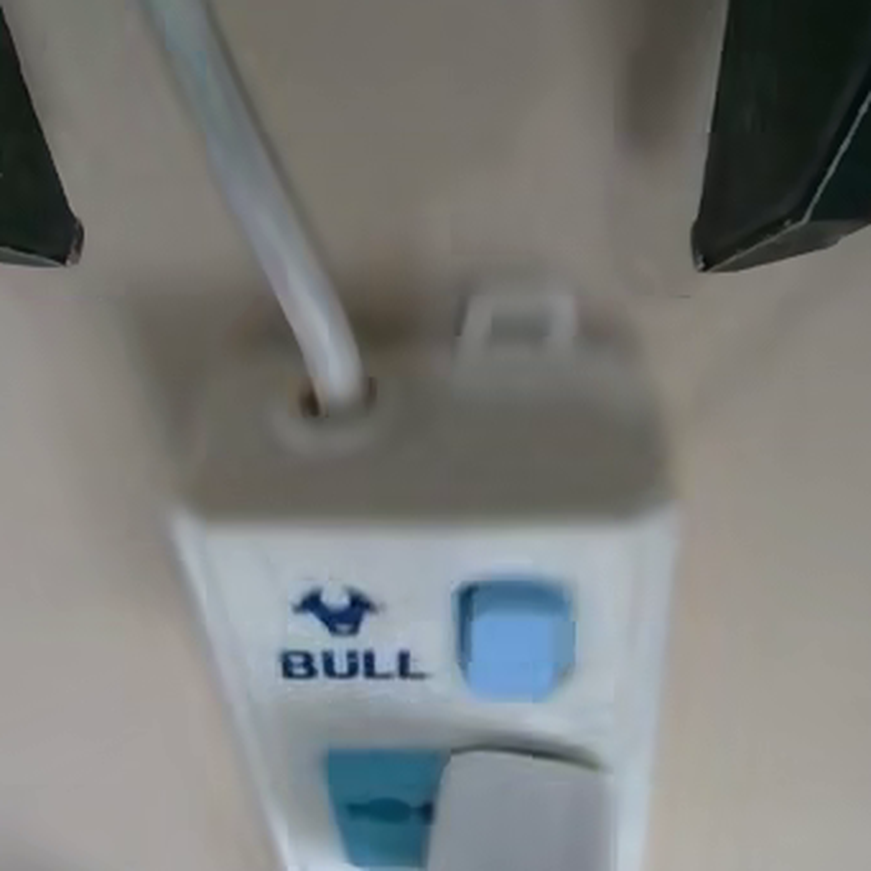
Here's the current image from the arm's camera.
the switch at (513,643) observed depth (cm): 11.3
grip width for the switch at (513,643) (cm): 1.3
